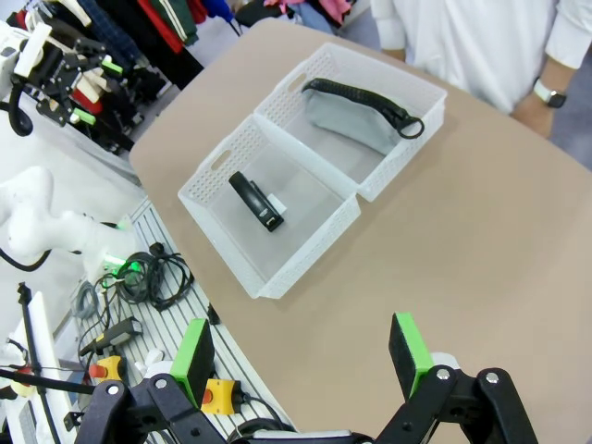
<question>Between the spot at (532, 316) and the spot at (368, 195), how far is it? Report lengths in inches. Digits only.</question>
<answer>11.8</answer>
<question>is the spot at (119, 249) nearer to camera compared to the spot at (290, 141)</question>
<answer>no</answer>
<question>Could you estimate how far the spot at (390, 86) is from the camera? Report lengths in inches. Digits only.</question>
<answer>21.6</answer>
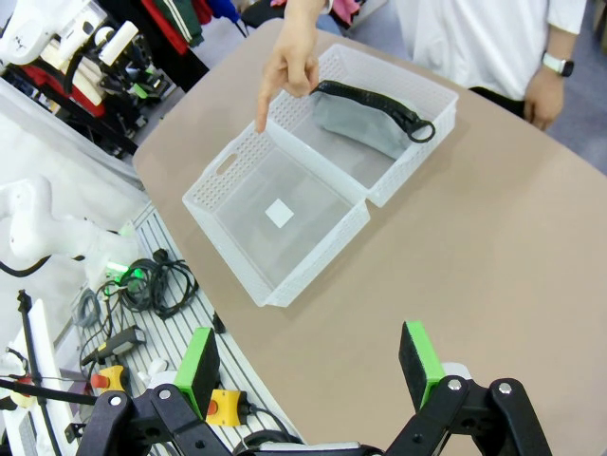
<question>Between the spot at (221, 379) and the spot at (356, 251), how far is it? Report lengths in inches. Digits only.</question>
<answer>16.5</answer>
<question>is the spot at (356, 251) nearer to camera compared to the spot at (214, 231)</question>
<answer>yes</answer>
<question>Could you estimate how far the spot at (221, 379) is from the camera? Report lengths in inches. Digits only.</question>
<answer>26.9</answer>
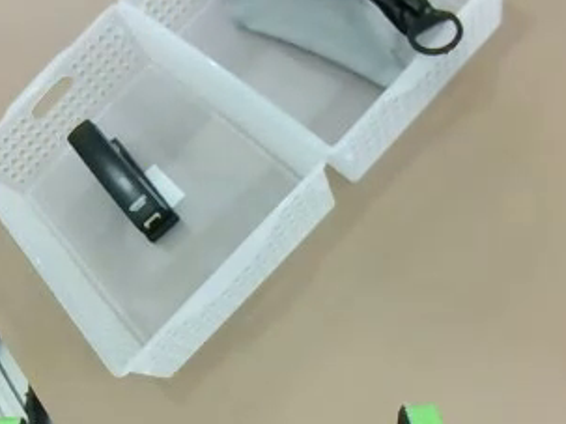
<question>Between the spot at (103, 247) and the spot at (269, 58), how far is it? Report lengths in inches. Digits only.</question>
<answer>9.0</answer>
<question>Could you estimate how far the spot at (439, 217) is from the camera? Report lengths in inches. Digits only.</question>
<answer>19.8</answer>
